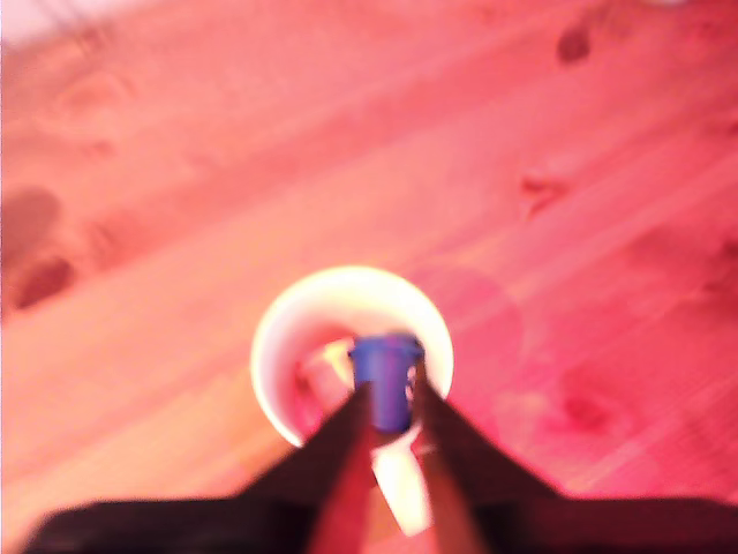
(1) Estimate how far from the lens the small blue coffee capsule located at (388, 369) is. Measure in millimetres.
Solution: About 218 millimetres
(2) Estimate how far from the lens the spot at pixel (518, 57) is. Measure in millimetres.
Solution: About 395 millimetres
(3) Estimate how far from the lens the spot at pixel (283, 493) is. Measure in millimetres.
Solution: About 81 millimetres
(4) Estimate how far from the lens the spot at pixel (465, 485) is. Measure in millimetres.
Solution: About 82 millimetres
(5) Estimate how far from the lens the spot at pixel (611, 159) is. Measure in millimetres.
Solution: About 351 millimetres
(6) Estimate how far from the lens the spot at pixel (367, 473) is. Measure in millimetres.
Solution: About 114 millimetres
